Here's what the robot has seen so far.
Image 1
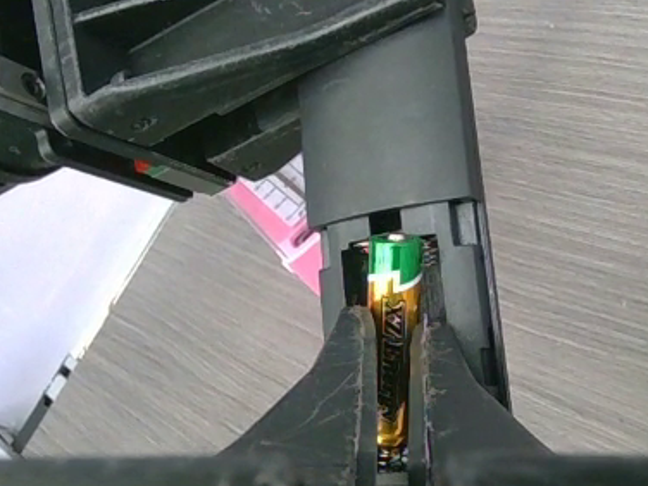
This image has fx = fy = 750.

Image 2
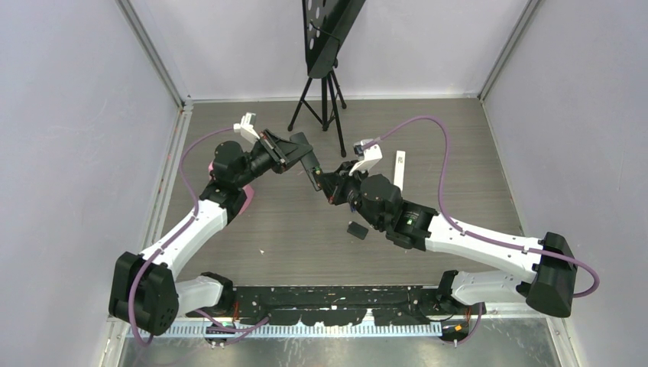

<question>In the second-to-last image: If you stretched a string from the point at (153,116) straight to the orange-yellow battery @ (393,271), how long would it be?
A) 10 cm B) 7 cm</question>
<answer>B</answer>
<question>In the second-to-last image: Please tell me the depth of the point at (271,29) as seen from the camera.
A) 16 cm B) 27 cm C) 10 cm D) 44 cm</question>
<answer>A</answer>
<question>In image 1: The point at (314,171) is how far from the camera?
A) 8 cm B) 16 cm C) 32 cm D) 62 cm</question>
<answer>B</answer>
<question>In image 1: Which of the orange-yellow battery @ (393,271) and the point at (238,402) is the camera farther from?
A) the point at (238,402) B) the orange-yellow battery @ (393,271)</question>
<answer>A</answer>
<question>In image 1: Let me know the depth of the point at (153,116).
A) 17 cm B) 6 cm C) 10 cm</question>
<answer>A</answer>
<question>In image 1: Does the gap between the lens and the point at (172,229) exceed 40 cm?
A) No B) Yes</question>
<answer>B</answer>
